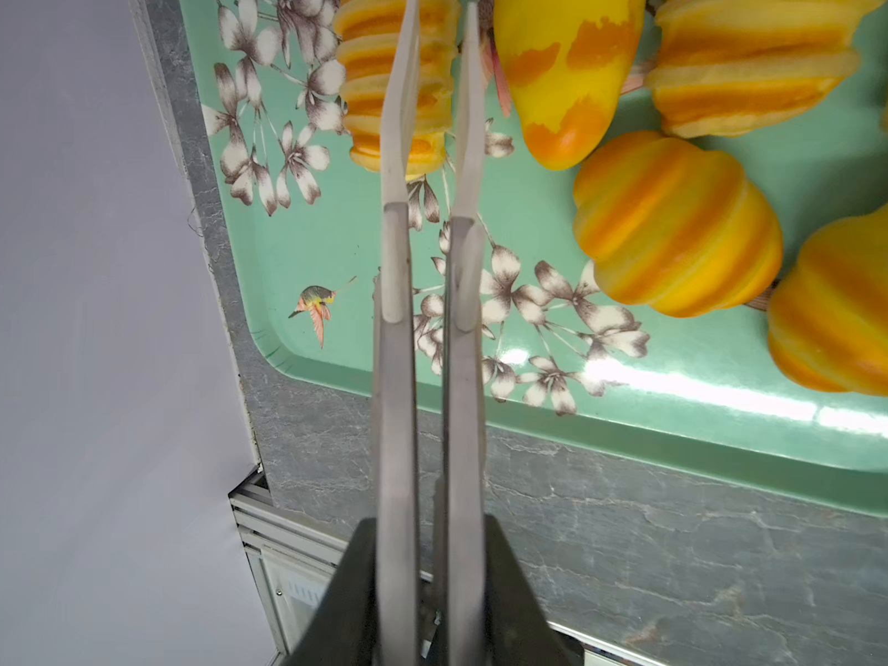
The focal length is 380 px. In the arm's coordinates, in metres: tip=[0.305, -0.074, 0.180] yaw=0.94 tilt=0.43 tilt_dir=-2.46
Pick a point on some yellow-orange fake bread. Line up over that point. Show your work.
Yellow-orange fake bread: pixel (676, 230)
Where the gripper would land: (522, 323)
Gap right in the picture ≈ 0.063 m
Gap up in the picture ≈ 0.063 m
Picture right, in the arm's axes = (cos(yaw), sin(yaw)) = (cos(0.94), sin(0.94)) = (0.590, 0.808)
Picture up, in the arm's axes = (-sin(yaw), cos(yaw)) = (-0.808, 0.590)
Move = gap right * picture right + gap up * picture up = 0.063 * (0.590, 0.808) + 0.063 * (-0.808, 0.590) = (-0.014, 0.088) m
Target = tip + move = (0.305, -0.074) + (-0.014, 0.088) = (0.291, 0.014) m
Distance to move = sqrt((-0.014)^2 + 0.088^2) = 0.089 m
Lined up before moving (within 0.02 m)? 0.089 >= 0.02, so no
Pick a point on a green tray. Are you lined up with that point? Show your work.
Green tray: pixel (695, 405)
Where the gripper would land: (522, 323)
Gap right in the picture ≈ 0.099 m
Gap up in the picture ≈ -0.033 m
Picture right, in the arm's axes = (cos(yaw), sin(yaw)) = (cos(0.94), sin(0.94)) = (0.590, 0.808)
Picture up, in the arm's axes = (-sin(yaw), cos(yaw)) = (-0.808, 0.590)
Move = gap right * picture right + gap up * picture up = 0.099 * (0.590, 0.808) + (-0.033) * (-0.808, 0.590) = (0.085, 0.061) m
Target = tip + move = (0.305, -0.074) + (0.085, 0.061) = (0.390, -0.013) m
Distance to move = sqrt(0.085^2 + 0.061^2) = 0.105 m
Lined up (within 0.02 m)? 0.105 >= 0.02, so no
